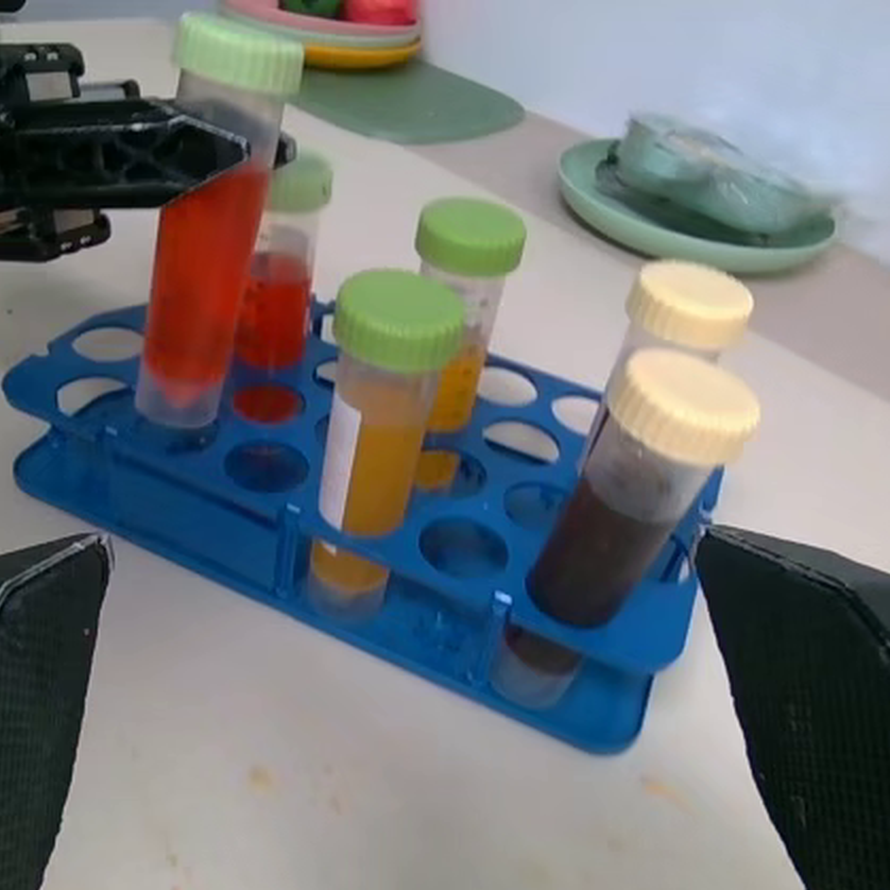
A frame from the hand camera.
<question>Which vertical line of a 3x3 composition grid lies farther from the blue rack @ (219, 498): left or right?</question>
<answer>Right</answer>
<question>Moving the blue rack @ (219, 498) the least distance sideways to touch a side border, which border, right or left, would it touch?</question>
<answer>Left</answer>
